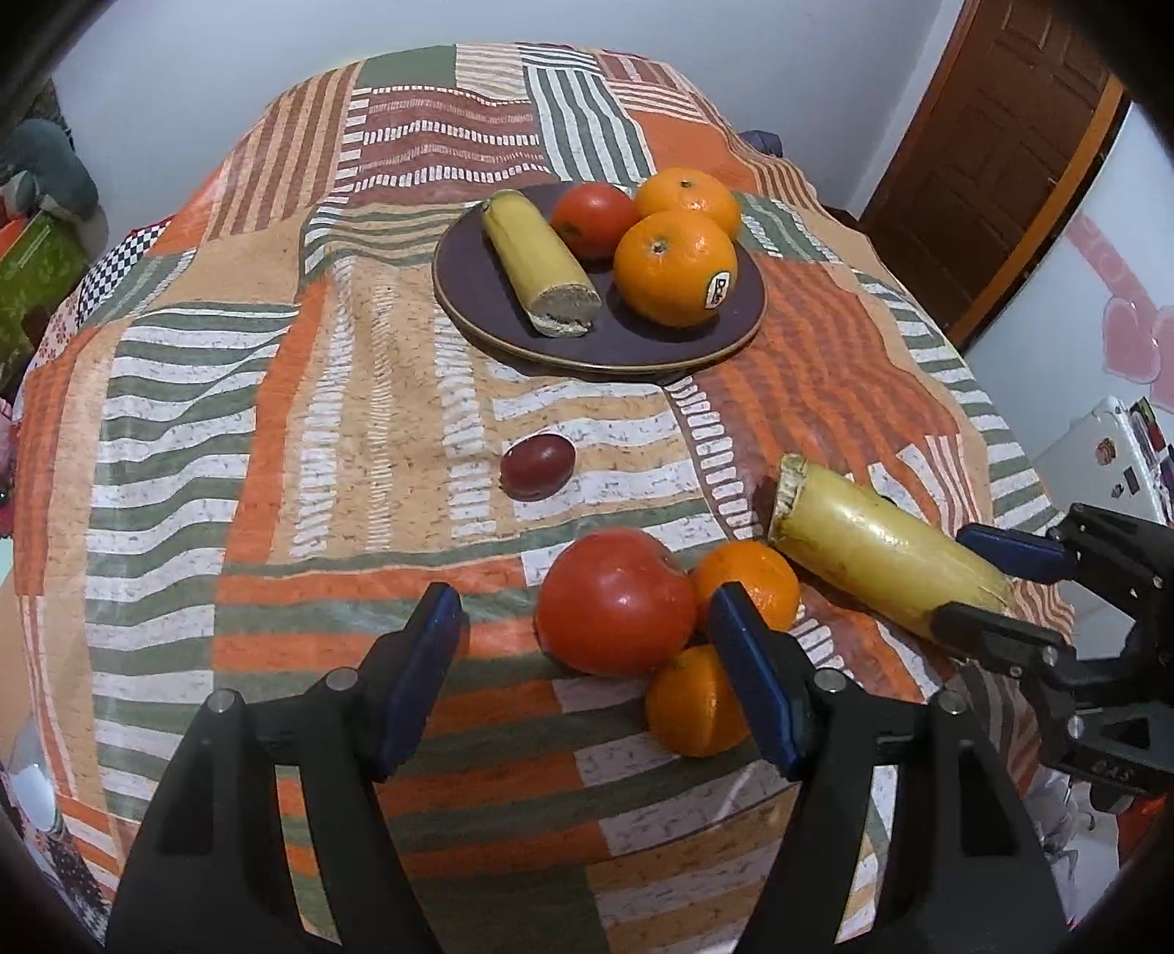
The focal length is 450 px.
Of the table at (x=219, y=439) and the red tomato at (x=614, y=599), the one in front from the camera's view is the red tomato.
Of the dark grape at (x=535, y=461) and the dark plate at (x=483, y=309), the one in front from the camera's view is the dark grape.
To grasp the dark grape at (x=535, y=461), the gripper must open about 3 centimeters.
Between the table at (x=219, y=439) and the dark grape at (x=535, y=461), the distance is 15 centimeters.
